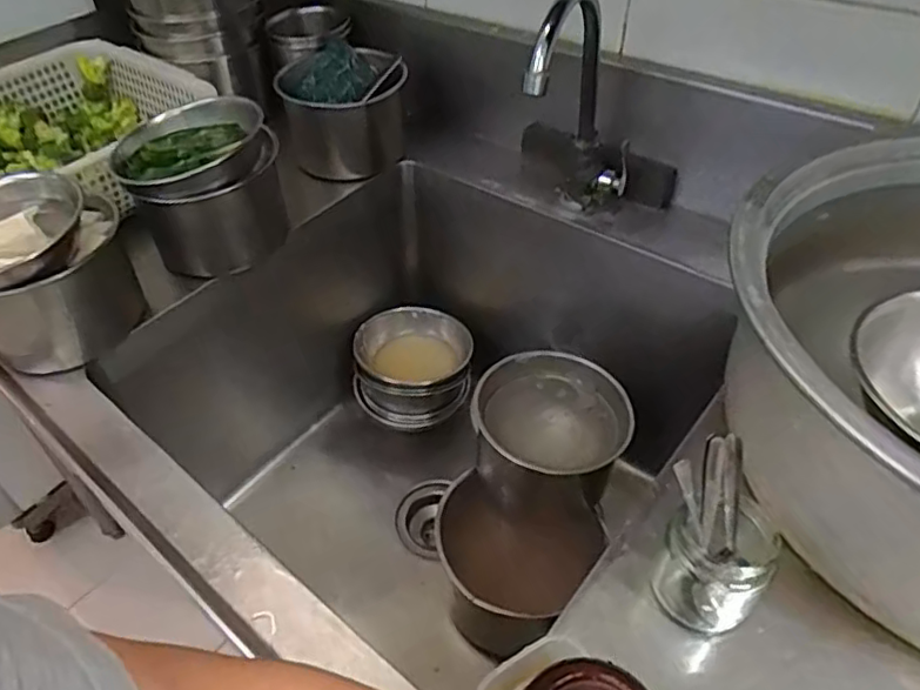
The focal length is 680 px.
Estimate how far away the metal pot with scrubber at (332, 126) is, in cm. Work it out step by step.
Endpoints: (273, 80), (407, 79)
Physical span ≈ 18.1 cm
Apparent span = √((407 − 273)² + (80 − 79)²) = 134 px
Depth = focal length × physical span ÷ apparent span = 680 × 18.1 ÷ 134 = 91.9 cm
